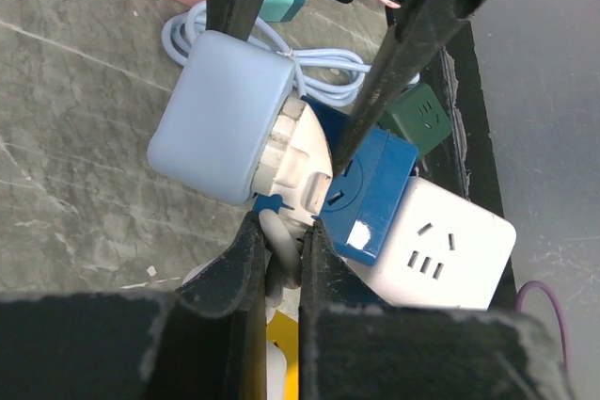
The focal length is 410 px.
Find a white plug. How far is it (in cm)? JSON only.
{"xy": [447, 248], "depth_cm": 18.1}
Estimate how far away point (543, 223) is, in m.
0.50
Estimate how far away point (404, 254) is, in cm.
17.9
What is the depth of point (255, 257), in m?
0.10
